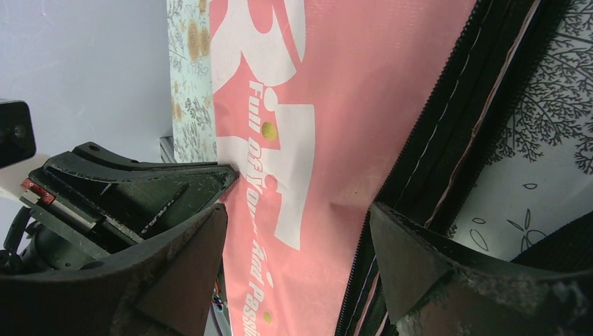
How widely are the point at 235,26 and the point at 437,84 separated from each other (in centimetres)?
12.5

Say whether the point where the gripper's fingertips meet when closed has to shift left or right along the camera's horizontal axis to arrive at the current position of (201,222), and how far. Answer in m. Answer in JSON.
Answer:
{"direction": "left", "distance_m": 0.036}

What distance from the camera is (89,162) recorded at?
216 millimetres

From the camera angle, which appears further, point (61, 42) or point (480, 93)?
point (61, 42)

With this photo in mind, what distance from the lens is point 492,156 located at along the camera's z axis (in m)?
0.115

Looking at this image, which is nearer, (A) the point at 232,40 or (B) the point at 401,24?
(B) the point at 401,24

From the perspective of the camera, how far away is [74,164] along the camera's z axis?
0.208 m

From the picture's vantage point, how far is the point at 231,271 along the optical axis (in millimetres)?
257

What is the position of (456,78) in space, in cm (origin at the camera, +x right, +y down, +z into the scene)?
(5.8, -3.4, 11.0)

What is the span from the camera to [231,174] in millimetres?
225

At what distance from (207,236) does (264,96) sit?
0.094 metres

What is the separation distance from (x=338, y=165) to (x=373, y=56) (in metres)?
0.052

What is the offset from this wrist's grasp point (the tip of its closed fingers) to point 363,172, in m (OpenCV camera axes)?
(0.031, -0.018, -0.007)

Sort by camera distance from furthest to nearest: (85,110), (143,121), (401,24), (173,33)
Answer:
(143,121)
(85,110)
(173,33)
(401,24)

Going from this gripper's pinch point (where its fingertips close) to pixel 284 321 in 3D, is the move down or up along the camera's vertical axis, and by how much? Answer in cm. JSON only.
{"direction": "down", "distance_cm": 8.9}

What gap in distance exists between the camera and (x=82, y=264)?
0.708 feet

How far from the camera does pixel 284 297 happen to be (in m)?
0.206

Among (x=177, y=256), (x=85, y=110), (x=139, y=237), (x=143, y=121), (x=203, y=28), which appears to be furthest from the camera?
(x=143, y=121)

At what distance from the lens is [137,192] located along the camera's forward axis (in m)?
0.220

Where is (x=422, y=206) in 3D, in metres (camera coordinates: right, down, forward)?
(0.054, 0.015, 0.133)

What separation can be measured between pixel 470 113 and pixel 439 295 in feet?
0.233

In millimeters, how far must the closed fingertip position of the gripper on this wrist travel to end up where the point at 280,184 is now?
38

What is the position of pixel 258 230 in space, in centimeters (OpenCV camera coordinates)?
(-2.8, 4.1, 21.0)

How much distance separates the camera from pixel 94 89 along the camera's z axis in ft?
1.711

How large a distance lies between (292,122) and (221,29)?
0.274ft

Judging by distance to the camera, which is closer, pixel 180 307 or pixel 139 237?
pixel 180 307

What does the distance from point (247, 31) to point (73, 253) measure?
19.5cm
